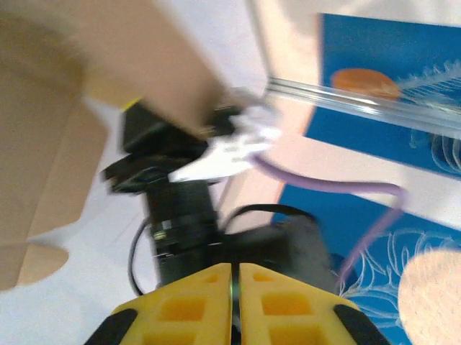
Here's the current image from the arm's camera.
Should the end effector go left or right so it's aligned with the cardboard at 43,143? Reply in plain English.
Left, no doubt.
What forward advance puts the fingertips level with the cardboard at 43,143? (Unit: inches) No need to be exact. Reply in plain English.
Looks like 7 in.
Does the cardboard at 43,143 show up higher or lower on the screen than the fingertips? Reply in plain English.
In the picture, the cardboard at 43,143 appears higher than the fingertips.
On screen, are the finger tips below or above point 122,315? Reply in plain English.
The finger tips appear above point 122,315 in the photo.
